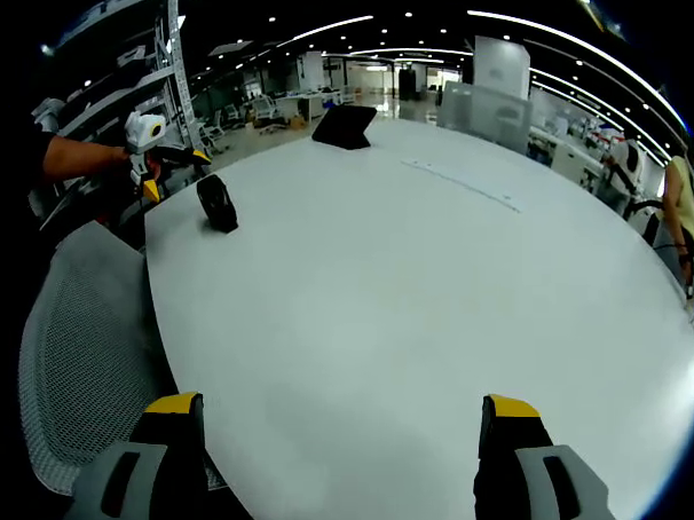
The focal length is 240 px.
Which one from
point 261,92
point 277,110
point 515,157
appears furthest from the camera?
point 261,92

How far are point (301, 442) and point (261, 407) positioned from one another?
4.8cm

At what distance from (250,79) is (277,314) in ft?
19.876

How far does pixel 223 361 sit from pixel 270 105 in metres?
4.891

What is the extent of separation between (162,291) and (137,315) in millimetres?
55

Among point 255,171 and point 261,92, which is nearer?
point 255,171

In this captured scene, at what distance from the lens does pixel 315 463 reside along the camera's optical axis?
0.137m

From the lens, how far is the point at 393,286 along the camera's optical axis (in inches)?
10.39

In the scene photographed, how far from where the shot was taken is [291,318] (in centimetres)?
24.0

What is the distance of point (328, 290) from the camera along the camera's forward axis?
26.6 cm

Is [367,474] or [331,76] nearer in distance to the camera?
[367,474]

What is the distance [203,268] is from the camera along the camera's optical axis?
0.310 m

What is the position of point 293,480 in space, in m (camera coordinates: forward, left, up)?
(0.125, 0.041, -0.167)

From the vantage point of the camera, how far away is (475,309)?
0.233m

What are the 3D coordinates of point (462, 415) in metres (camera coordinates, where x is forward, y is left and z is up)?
(0.156, -0.098, -0.128)

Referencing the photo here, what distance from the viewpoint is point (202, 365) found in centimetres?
19.9

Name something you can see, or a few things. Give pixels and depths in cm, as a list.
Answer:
- tape measure [217,203]: 35.2 cm

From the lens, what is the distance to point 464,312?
0.233 m
